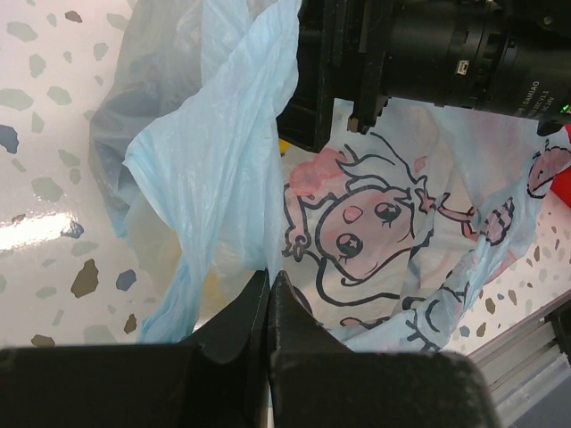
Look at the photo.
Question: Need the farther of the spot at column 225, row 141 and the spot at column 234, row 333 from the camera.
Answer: spot at column 225, row 141

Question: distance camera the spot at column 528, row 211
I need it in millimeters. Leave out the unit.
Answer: 280

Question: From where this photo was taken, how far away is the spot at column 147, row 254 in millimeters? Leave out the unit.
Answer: 252

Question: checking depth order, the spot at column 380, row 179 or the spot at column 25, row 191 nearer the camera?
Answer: spot at column 25, row 191

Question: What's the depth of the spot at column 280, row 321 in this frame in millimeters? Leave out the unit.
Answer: 92

